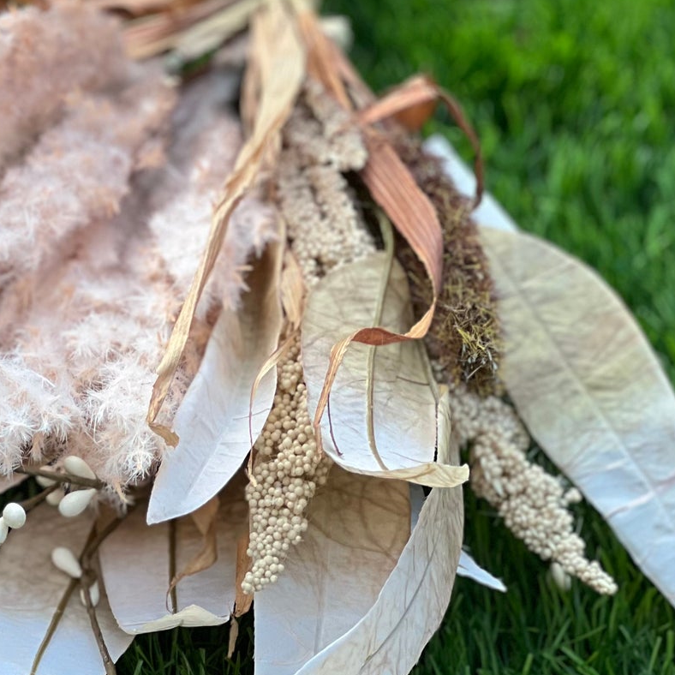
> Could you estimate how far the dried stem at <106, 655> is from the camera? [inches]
24.1
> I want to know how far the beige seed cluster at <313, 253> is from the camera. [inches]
26.3
